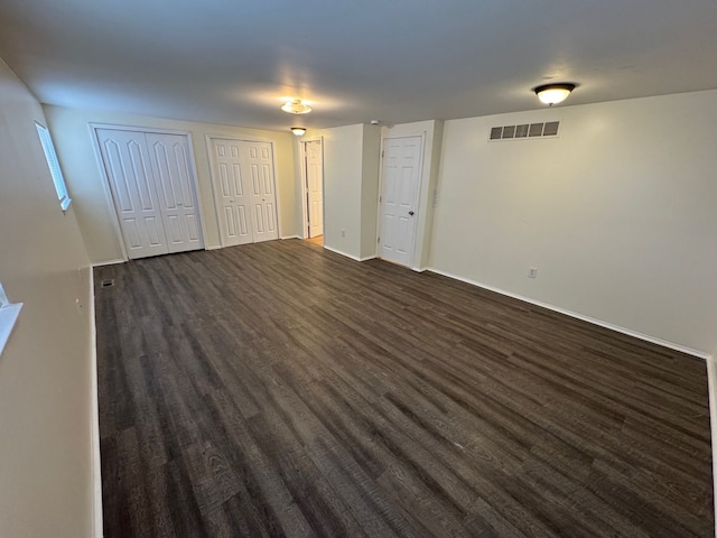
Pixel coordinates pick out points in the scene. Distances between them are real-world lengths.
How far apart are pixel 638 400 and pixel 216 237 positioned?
6.29m

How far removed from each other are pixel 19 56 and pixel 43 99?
2086 millimetres

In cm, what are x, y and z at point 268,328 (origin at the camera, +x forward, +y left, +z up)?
(299, 94, -63)

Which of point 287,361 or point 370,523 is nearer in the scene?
point 370,523

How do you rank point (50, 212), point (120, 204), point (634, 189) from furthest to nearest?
point (120, 204), point (634, 189), point (50, 212)

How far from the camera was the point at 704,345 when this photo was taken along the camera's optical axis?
269cm

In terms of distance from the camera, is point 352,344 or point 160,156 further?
point 160,156

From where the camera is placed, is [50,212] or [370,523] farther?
[50,212]

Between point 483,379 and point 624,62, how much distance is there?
237 centimetres

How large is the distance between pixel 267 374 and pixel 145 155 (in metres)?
4.53

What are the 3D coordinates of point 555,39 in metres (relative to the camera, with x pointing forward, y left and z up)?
(1.52, -1.04, 1.22)

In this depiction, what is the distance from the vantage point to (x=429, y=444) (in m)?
1.80

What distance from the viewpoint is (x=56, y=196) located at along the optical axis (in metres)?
2.68

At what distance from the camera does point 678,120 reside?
2508 millimetres

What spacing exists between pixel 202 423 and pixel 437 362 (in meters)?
1.87

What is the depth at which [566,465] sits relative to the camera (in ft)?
5.56

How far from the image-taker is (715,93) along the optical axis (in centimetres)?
232

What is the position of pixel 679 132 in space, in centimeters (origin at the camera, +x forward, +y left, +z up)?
(252, -283, 120)

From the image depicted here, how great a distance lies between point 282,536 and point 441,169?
4375 millimetres

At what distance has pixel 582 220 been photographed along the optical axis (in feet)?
10.4

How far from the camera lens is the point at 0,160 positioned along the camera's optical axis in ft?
4.09

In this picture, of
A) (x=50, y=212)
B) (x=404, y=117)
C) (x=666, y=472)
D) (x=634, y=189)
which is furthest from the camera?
(x=404, y=117)

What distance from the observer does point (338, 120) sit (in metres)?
4.32
